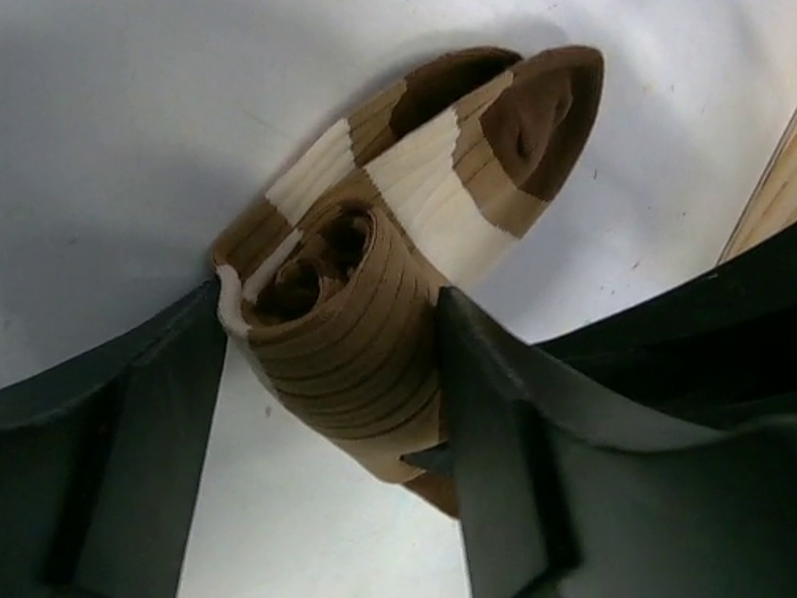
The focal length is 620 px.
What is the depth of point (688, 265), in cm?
33.7
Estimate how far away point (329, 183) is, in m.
0.155
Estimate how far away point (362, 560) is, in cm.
24.2
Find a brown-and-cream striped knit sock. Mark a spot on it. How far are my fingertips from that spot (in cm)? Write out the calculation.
Where the fingertips would meet: pixel (329, 296), depth: about 14.9 cm
Brown-and-cream striped knit sock: pixel (422, 186), depth: about 16.0 cm
Forward = object depth - fingertip depth = 16.0 - 14.9 = 1.1 cm
Right of the fingertips: about 2.3 cm
Down from the fingertips: about -2.7 cm
Straight-line distance = sqrt(forward^2 + right^2 + down^2) = sqrt(1.1^2 + 2.3^2 + (-2.7)^2) = 3.7 cm
